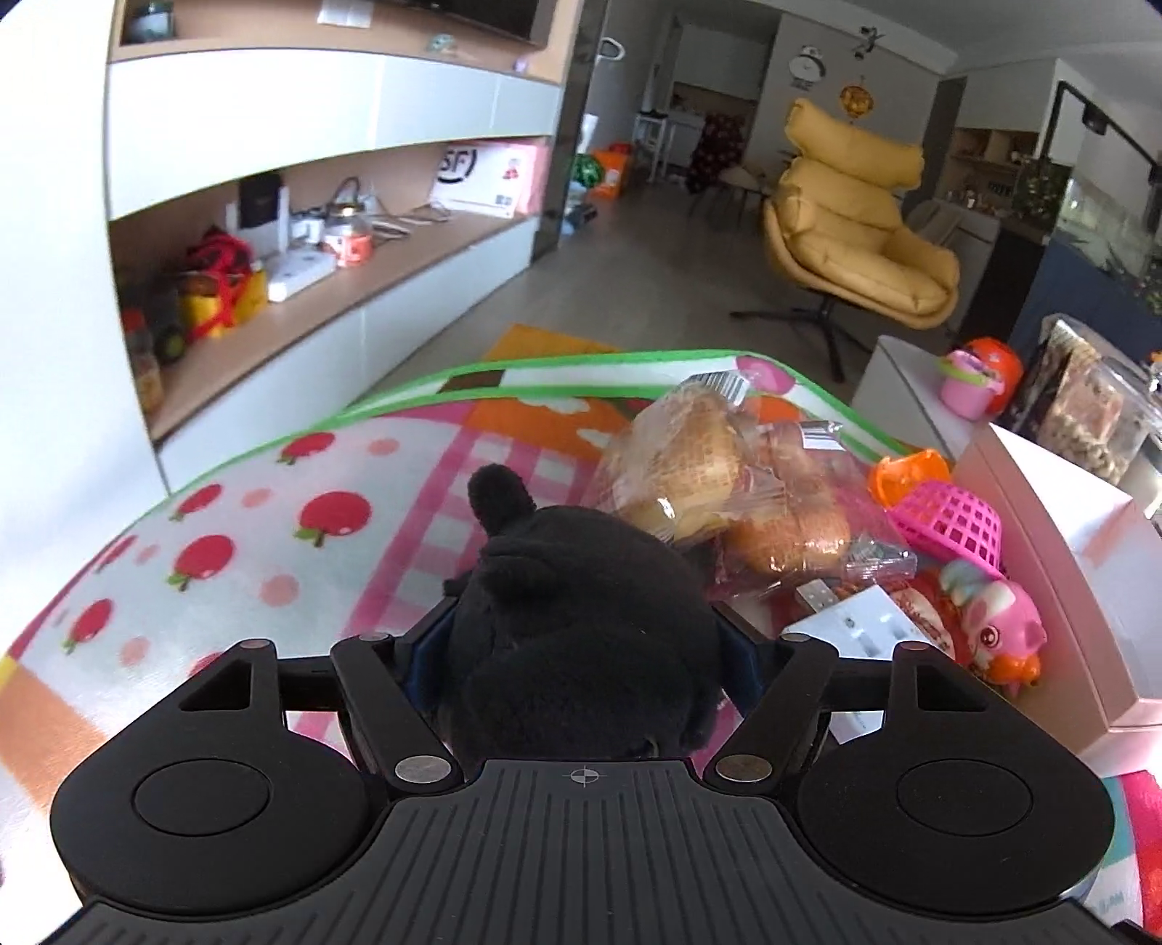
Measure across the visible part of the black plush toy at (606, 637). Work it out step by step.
True size ≈ 5.9 cm
Opposite edges: (453, 611), (723, 657)
Size in the image = √((723 − 453)² + (657 − 611)²) = 274 px
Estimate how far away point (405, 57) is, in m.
0.779
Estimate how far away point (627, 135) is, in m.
4.405
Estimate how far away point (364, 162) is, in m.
1.250
